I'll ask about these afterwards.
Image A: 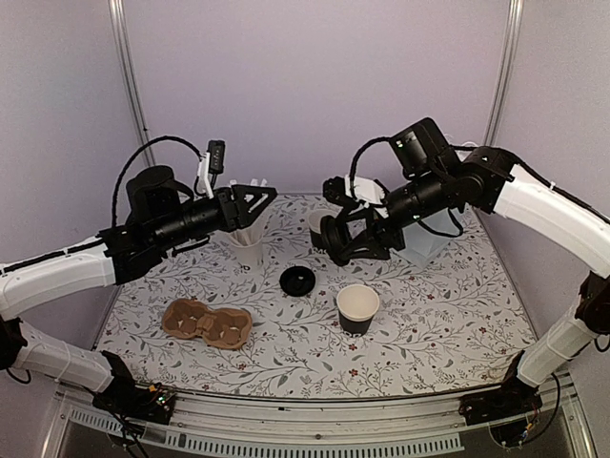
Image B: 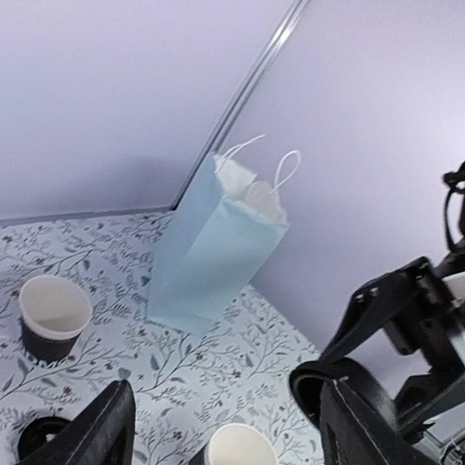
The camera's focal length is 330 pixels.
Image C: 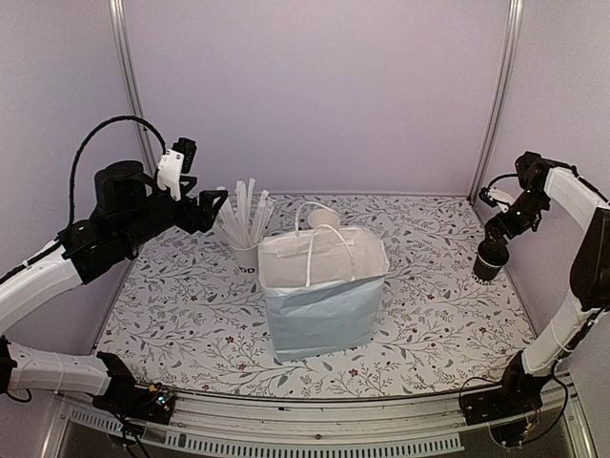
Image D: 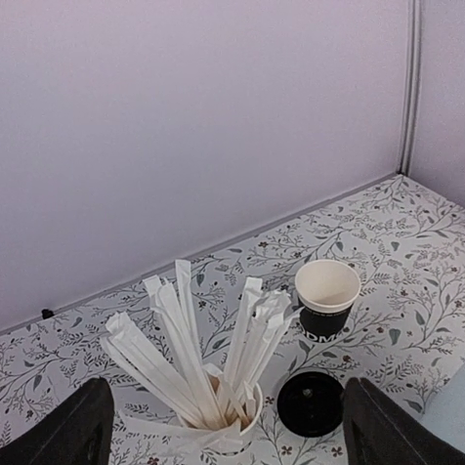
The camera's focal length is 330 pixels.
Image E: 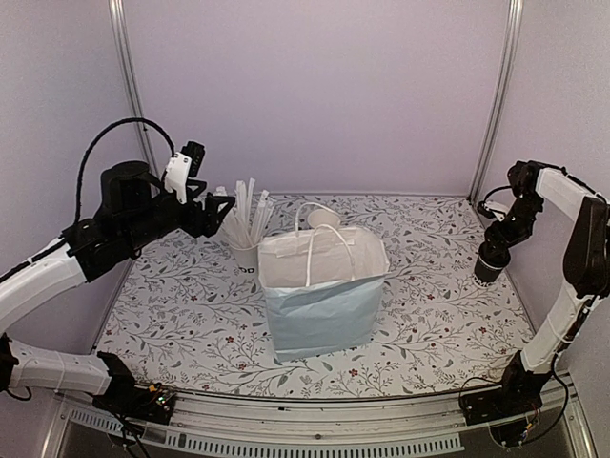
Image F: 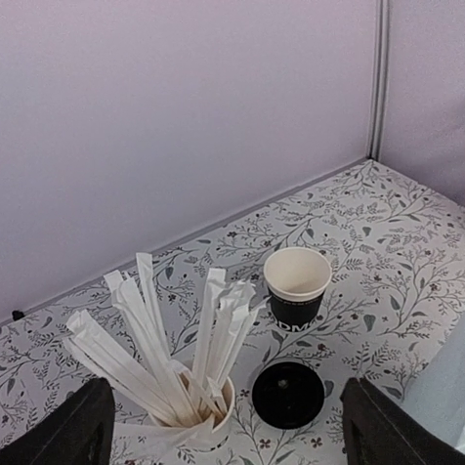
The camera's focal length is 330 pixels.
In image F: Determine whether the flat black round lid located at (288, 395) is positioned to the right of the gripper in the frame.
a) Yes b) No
a
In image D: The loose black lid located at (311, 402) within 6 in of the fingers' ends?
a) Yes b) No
b
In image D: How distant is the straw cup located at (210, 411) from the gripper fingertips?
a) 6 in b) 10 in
b
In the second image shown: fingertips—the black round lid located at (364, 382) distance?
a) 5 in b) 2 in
a
